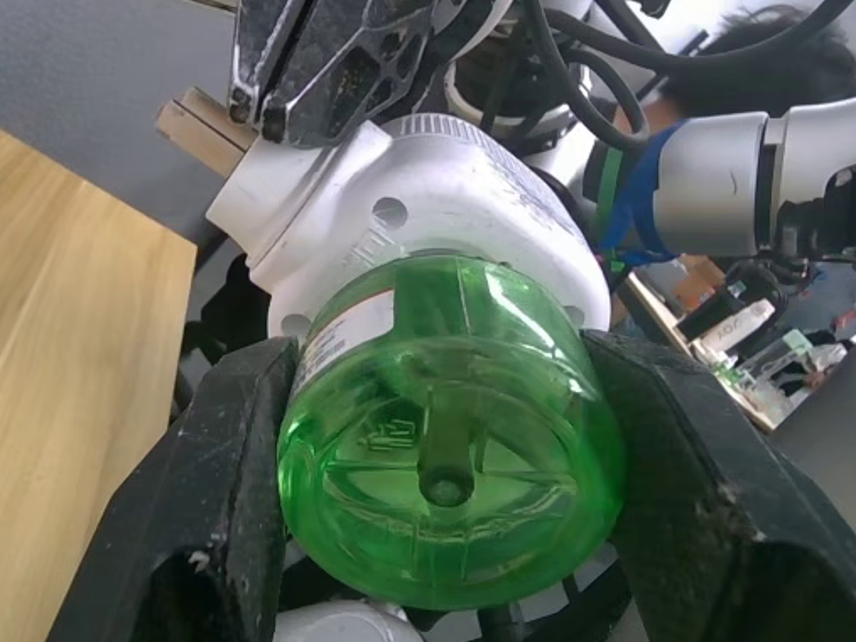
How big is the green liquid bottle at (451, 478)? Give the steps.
True size ~ 4.6 cm
Endpoints: (451, 257), (451, 609)
Size in the image = 609 - 257 = 352 px
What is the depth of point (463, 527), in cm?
8.2
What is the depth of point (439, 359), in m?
0.075
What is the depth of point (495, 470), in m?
0.078
